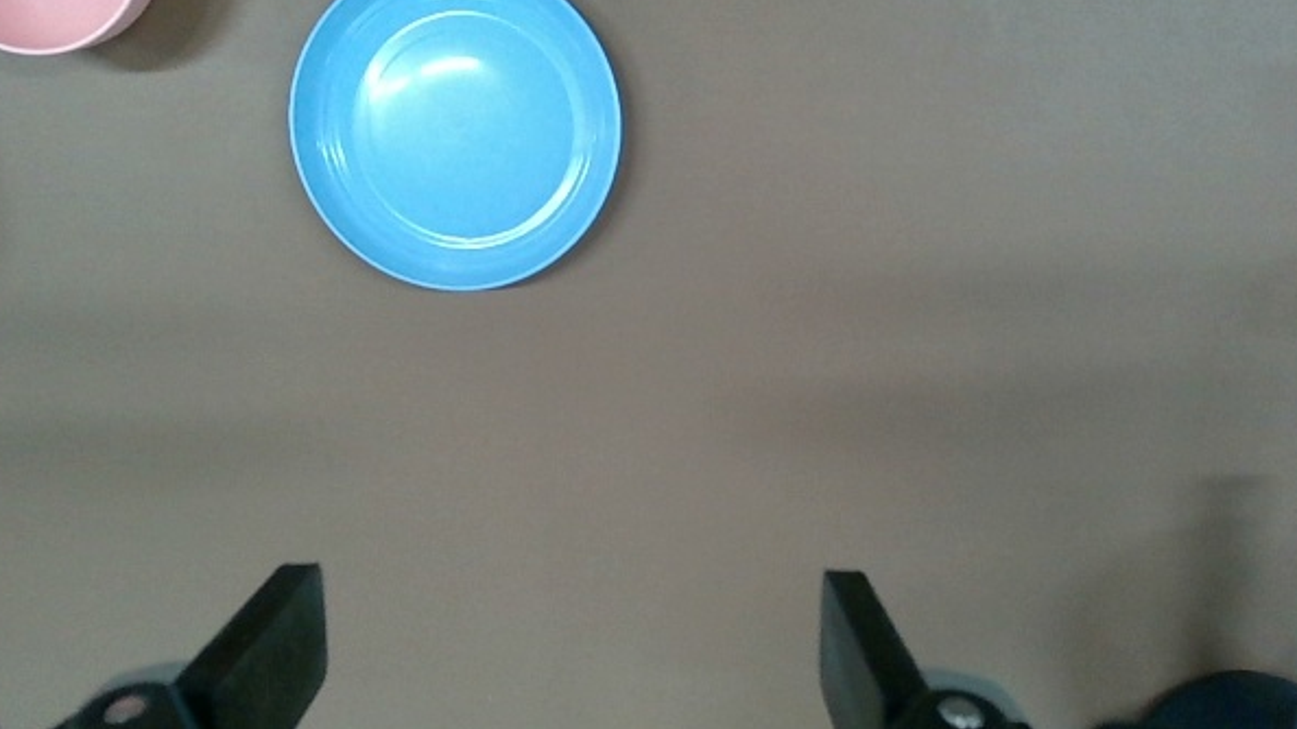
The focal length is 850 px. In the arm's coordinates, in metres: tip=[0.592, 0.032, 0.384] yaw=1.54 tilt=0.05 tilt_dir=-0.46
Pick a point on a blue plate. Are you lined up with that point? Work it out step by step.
Blue plate: pixel (453, 92)
Going straight down, the gripper lands at: (625, 280)
Error right in the image ≈ -0.105 m
Error up in the image ≈ 0.120 m
Image right, in the arm's axes = (cos(yaw), sin(yaw)) = (cos(1.54), sin(1.54)) = (0.031, 1.000)
Image up, in the arm's axes = (-sin(yaw), cos(yaw)) = (-1.000, 0.031)
Move = error right · image right + error up · image up = -0.105 · (0.031, 1.000) + 0.120 · (-1.000, 0.031) = (-0.123, -0.101) m
New position = tip + move = (0.592, 0.032) + (-0.123, -0.101) = (0.469, -0.069) m
Length of the move = √((-0.123)² + (-0.101)²) = 0.159 m
Lined up (within 0.02 m)? 0.159 ≥ 0.02, so no
